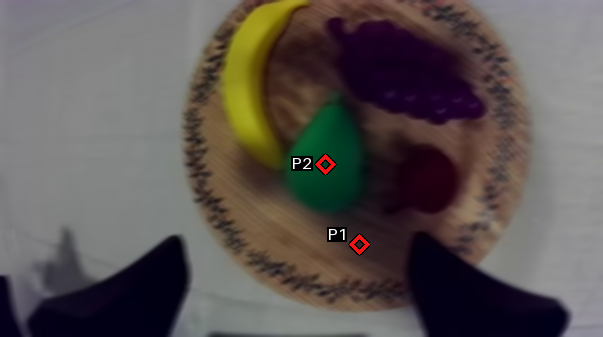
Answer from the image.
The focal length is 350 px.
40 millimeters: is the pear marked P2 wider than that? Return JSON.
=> {"estimate": true}
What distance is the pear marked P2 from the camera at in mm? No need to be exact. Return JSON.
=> {"estimate_mm": 240}
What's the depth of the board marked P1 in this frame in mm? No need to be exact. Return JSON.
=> {"estimate_mm": 290}
